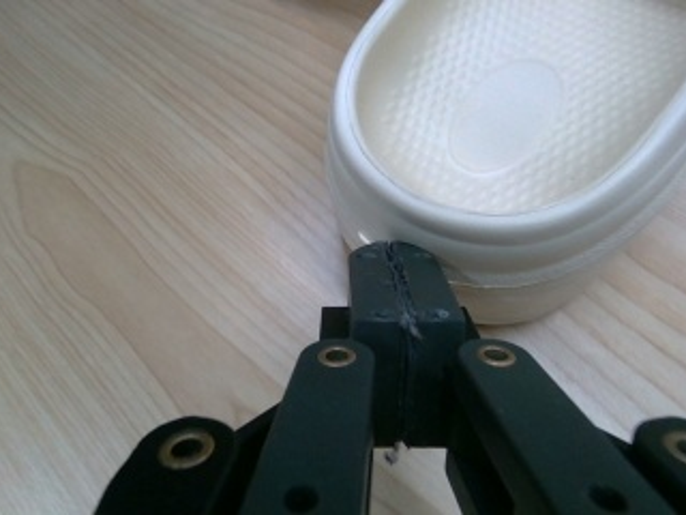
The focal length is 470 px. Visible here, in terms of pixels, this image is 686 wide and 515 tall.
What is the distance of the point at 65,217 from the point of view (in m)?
0.161

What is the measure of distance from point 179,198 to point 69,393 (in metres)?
0.069

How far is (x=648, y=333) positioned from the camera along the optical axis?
127mm

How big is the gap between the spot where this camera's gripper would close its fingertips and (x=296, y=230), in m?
0.049

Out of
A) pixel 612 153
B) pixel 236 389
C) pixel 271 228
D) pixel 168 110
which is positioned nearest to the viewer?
pixel 612 153

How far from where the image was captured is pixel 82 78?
191 mm

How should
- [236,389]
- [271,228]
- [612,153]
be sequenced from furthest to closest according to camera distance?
[271,228] → [236,389] → [612,153]

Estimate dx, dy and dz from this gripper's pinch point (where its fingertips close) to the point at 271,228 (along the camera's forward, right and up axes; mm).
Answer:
(40, -34, 16)

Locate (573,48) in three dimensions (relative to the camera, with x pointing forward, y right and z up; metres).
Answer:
(0.124, 0.063, 0.057)

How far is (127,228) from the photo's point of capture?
0.157 metres

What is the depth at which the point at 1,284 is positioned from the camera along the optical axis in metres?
0.152

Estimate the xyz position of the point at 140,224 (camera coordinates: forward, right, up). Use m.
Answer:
(0.158, -0.068, 0.011)

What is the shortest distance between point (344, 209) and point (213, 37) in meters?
0.124

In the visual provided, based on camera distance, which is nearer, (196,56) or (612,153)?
(612,153)

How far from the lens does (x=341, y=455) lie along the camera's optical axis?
2.07 inches

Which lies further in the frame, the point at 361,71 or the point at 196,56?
the point at 196,56

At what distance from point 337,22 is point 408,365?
0.164m

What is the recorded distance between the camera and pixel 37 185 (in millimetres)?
169

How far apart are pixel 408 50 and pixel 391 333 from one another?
3.50 inches

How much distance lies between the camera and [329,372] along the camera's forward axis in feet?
0.224

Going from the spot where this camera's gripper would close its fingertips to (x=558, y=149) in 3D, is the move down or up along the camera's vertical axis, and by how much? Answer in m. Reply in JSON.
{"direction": "up", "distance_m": 0.032}

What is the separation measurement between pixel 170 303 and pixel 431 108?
0.096m

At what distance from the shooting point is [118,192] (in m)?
0.164

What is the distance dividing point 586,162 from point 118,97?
17.0 centimetres

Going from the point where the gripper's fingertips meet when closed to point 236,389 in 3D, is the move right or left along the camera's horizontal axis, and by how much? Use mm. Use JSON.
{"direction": "left", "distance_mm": 40}

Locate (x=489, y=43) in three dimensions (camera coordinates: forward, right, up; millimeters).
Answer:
(132, 42, 61)
